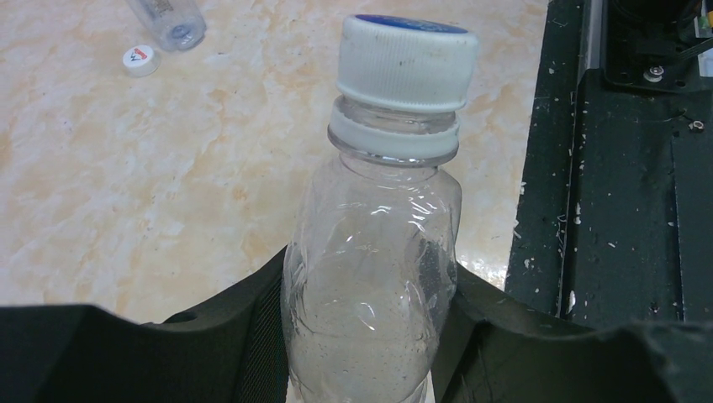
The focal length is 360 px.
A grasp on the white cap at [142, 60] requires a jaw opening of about 3.1 cm.
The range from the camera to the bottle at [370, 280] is 8.7 cm.
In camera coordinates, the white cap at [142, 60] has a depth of 35.3 cm.
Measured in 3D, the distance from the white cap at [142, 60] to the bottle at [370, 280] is 37.9 cm.
